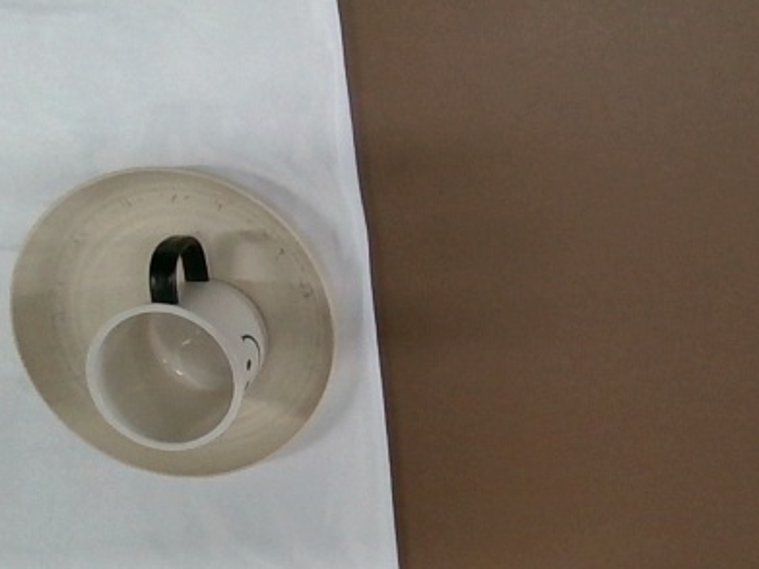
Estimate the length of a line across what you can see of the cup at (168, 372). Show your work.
Actual size ≈ 11.5 cm
Edge pixels: (125, 433), (229, 286)
Size in the image = √((229 − 125)² + (433 − 286)²) = 180 px
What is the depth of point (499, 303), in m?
0.540
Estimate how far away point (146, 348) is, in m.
0.539
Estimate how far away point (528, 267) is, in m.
0.532
